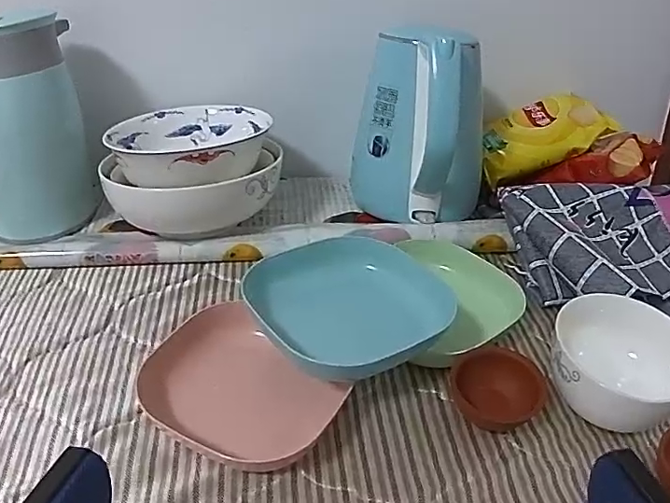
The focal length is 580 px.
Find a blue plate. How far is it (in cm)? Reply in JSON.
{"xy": [347, 308], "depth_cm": 44.7}
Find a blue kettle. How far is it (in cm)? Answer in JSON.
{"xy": [419, 147], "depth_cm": 55.0}
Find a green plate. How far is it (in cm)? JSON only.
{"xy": [492, 300], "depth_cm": 50.3}
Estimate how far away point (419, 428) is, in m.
0.40
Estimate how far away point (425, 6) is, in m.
0.63
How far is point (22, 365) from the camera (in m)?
0.42
